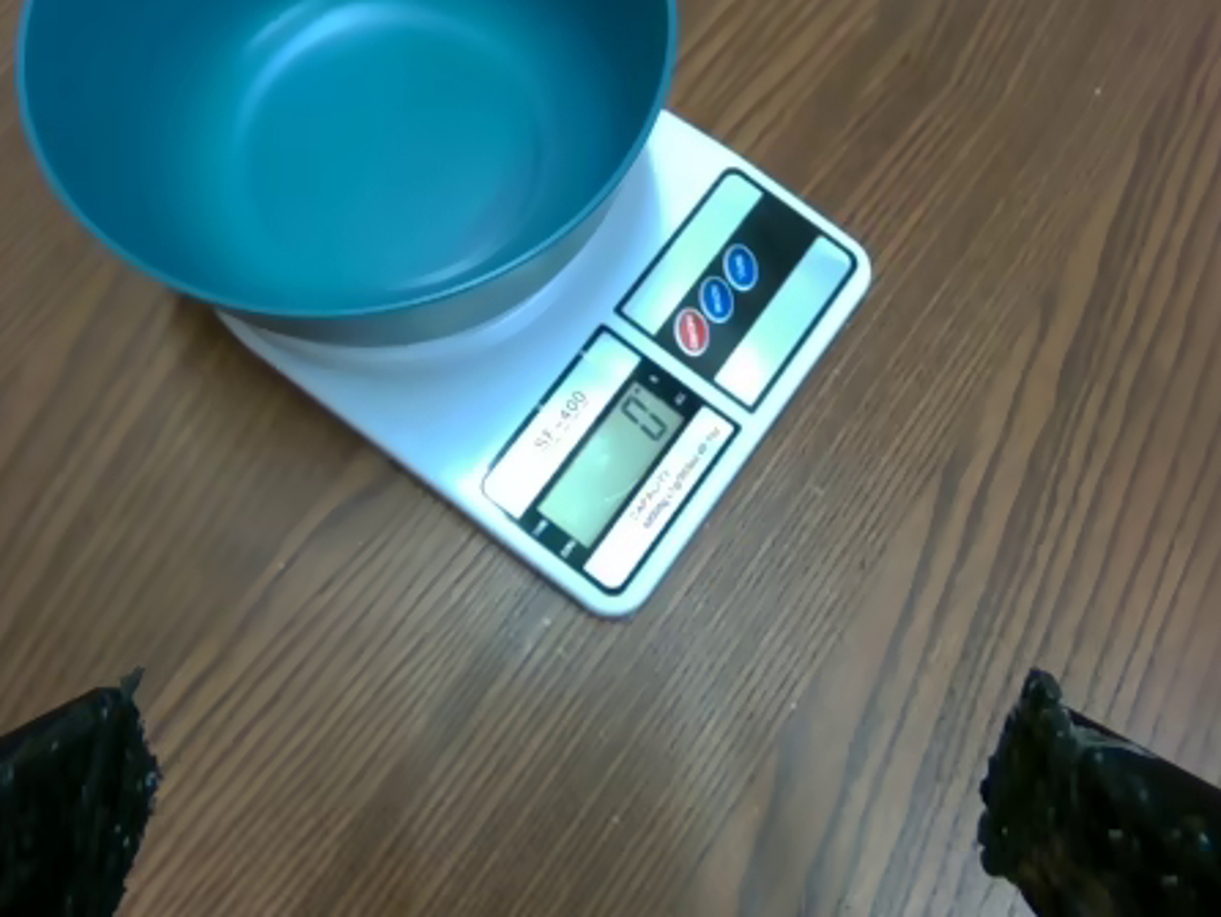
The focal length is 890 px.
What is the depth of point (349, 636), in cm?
28.0
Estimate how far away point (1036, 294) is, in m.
0.31
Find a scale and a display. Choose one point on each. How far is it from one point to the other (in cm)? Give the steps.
Scale: pixel (579, 414), depth: about 28.1 cm
Display: pixel (641, 425), depth: about 28.2 cm
Difference in the image plane: about 2.0 cm
Depth difference = 28.2 - 28.1 = 0.1 cm
Straight-line distance = sqrt(difference in the image plane^2 + depth difference^2) = sqrt(2.0^2 + 0.1^2) = 2.0 cm
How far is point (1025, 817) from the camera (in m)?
0.09
